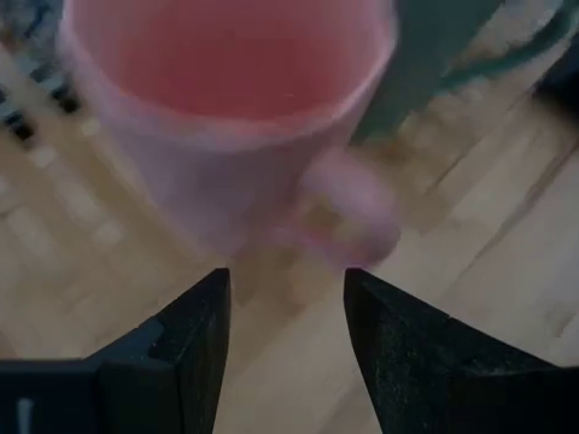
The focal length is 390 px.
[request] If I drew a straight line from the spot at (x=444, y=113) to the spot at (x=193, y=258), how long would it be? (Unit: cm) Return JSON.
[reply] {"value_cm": 16.3}
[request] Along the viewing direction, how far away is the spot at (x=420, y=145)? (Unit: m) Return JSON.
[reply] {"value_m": 0.218}
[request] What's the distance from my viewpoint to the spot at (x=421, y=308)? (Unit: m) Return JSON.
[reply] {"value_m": 0.082}
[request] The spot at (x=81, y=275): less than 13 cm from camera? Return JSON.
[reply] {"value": false}
